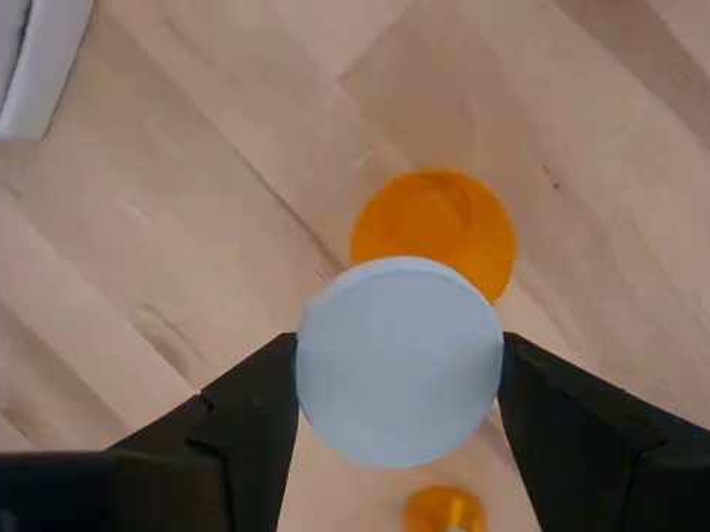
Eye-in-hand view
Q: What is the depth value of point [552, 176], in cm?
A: 17.6 cm
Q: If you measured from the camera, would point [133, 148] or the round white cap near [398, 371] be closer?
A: The round white cap near [398, 371]
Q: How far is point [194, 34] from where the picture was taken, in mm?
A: 180 mm
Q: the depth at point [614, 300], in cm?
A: 18.3 cm
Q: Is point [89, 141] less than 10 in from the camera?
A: Yes
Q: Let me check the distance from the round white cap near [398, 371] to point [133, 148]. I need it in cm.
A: 15.3 cm
